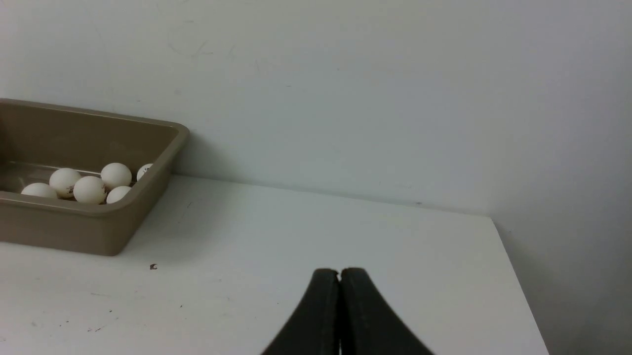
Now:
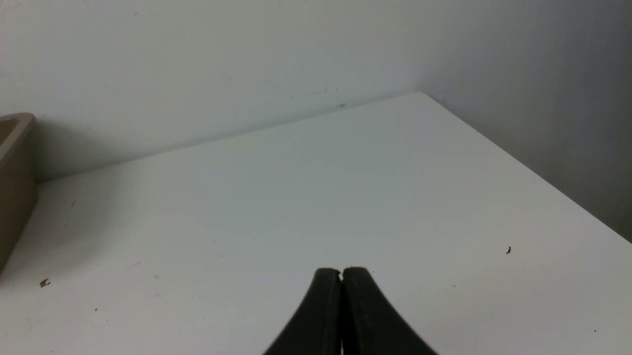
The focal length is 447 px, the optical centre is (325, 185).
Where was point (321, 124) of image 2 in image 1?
[395, 214]
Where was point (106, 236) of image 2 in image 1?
[204, 245]
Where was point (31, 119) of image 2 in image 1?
[188, 133]
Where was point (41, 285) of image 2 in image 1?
[150, 267]
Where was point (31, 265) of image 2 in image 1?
[149, 246]
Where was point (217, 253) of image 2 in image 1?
[275, 299]
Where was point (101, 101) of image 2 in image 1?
[240, 136]
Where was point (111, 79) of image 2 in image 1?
[253, 123]
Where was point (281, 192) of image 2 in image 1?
[340, 266]
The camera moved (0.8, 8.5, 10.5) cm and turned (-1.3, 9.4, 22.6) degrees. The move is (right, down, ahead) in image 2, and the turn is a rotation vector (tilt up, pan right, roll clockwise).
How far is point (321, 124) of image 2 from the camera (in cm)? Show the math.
Match in image 1: (395, 214)
Lens distortion: small
Corrected for the turn = (395, 214) rotated by (1.3, -9.4, -22.6) degrees = (327, 189)
Shift in y = 189 − 124 = 65 px
Pixels from centre = 189 − 185 = 4 px
Depth = (focal length × move down − pixels from centre × move ahead) ÷ shift = (447 × 8.5 − 4 × 10.5) ÷ 65 = (3799.5 − 42) ÷ 65 = 3757.5 ÷ 65 = 57.8 cm
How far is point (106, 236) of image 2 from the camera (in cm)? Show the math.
Match in image 1: (204, 245)
Lens distortion: small
Corrected for the turn = (204, 245) rotated by (1.3, -9.4, -22.6) degrees = (157, 297)
Shift in y = 297 − 236 = 61 px
Pixels from centre = 297 − 185 = 112 px
Depth = (focal length × move down − pixels from centre × move ahead) ÷ shift = (447 × 8.5 − 112 × 10.5) ÷ 61 = (3799.5 − 1176) ÷ 61 = 2623.5 ÷ 61 = 43.0 cm
